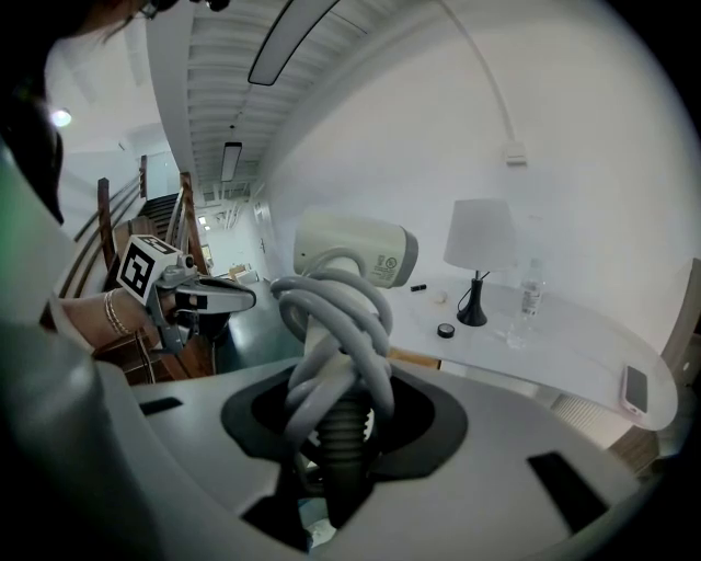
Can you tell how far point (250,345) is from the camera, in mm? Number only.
1755

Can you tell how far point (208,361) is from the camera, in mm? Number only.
1176

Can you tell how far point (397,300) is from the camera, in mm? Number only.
699

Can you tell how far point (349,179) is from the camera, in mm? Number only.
1173

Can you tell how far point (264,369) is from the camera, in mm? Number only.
79

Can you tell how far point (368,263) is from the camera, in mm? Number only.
147

